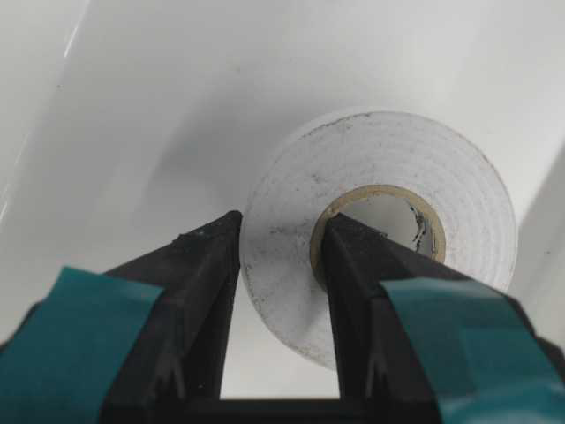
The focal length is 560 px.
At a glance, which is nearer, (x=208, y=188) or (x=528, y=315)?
(x=528, y=315)

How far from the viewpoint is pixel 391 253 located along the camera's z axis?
0.110 metres

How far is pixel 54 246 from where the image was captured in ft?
0.605

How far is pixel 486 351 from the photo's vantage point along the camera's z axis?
0.082 m

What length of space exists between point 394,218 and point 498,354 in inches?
2.34

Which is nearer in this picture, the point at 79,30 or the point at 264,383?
the point at 79,30

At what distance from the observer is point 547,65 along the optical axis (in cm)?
18.1

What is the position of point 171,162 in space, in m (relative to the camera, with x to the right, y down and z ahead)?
(-0.033, -0.015, 0.182)

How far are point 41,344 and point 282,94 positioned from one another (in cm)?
11.4

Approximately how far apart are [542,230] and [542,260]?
0.010 meters

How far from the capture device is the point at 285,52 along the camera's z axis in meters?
0.177

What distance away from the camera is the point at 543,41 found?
0.590 feet

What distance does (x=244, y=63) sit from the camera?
6.99 inches

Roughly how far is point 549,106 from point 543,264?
0.175 feet

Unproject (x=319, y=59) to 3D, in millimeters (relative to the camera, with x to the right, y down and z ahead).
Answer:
(14, -47, 178)

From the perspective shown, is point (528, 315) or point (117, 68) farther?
point (117, 68)

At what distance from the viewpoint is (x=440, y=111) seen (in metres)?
0.183

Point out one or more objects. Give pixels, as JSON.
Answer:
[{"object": "white tape", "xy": [441, 177]}]
